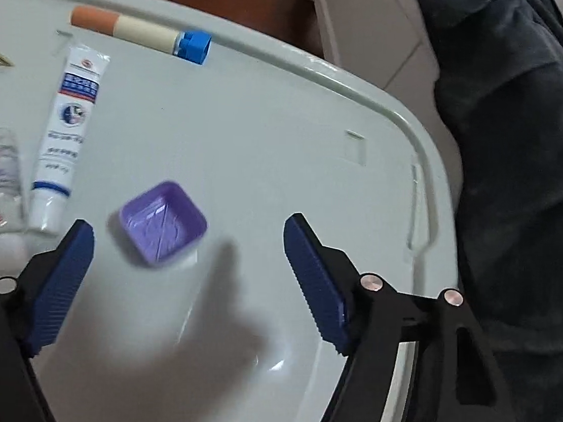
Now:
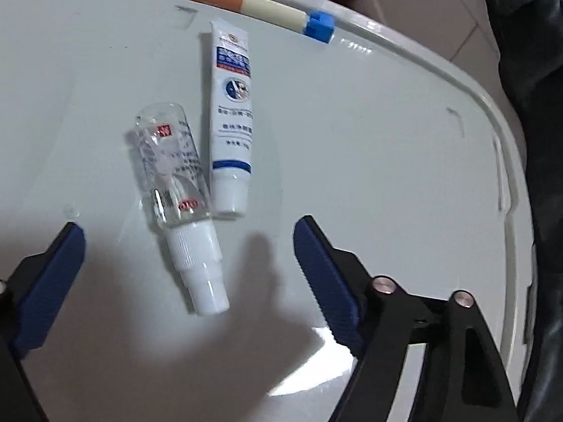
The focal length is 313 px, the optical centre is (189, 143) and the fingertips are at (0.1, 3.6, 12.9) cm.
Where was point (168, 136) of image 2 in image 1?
out of view
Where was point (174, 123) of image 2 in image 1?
out of view
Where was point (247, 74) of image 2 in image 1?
[90, 100]
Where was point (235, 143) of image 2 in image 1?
[54, 166]
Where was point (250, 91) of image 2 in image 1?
[87, 116]
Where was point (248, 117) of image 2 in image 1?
[75, 142]
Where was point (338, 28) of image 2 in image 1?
[221, 47]
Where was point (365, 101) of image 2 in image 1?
[228, 124]
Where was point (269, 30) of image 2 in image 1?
[139, 53]
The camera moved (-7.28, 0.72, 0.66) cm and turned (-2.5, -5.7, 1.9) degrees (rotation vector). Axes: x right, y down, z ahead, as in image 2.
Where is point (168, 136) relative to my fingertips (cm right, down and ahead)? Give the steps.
In image 1: out of view, so can't triangulate
Depth ≈ 13.5 cm
Right of the camera = (x − centre x) × depth / focal length = (168 − 189) × 13.5 / 313 = -0.9 cm
Down from the camera = (y − centre y) × depth / focal length = (136 − 143) × 13.5 / 313 = -0.3 cm
From the fingertips = (right, down, depth) − fingertips = (-0.9, -0.3, 13.5) − (0.1, 3.6, 12.9) = (-1.0, -3.9, 0.6) cm
Is that point where the fingertips would close? no
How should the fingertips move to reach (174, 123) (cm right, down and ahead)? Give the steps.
In image 1: out of view, so can't triangulate
Depth ≈ 14.0 cm
Right of the camera = (x − centre x) × depth / focal length = (174 − 189) × 14.0 / 313 = -0.7 cm
Down from the camera = (y − centre y) × depth / focal length = (123 − 143) × 14.0 / 313 = -0.9 cm
From the fingertips = (right, down, depth) − fingertips = (-0.7, -0.9, 14.0) − (0.1, 3.6, 12.9) = (-0.8, -4.5, 1.1) cm
Is that point where the fingertips would close? no
